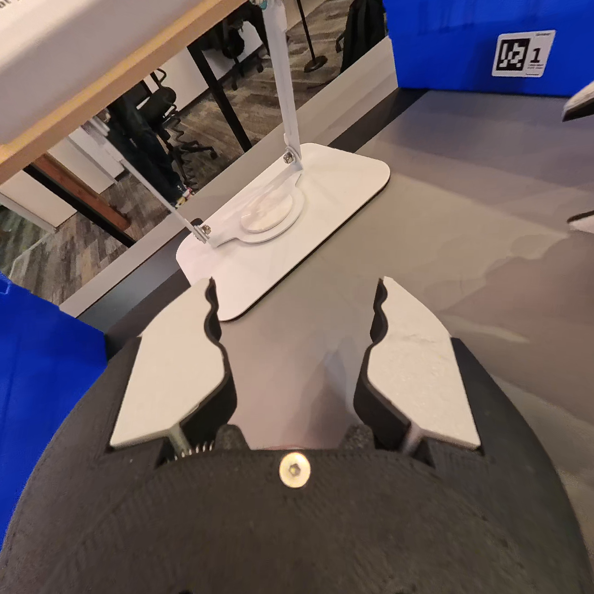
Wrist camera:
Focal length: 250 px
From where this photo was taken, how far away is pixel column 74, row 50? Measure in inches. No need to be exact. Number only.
4
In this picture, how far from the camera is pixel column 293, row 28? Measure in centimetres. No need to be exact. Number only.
364
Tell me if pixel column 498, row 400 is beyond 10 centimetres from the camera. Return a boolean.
false
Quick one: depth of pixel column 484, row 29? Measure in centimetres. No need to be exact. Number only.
21
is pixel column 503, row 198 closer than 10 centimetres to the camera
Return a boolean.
false
